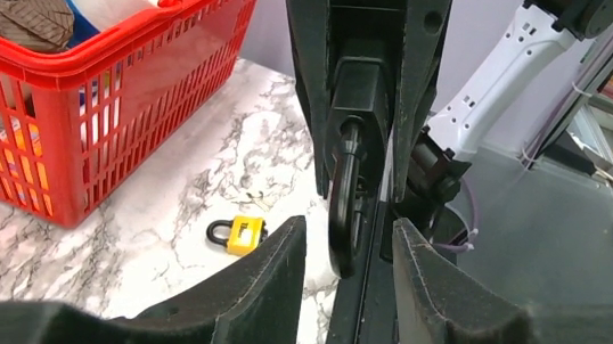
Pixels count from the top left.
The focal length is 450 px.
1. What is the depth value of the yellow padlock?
20.5 inches
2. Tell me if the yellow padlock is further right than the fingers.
no
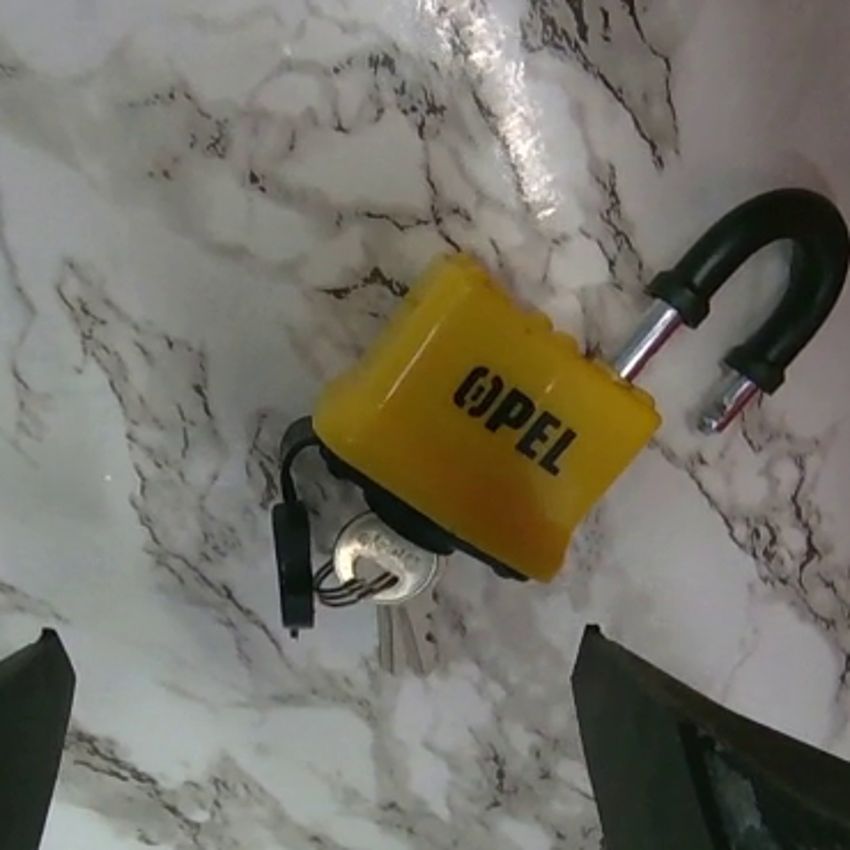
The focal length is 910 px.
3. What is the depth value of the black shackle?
5.7 inches
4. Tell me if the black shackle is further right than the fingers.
yes
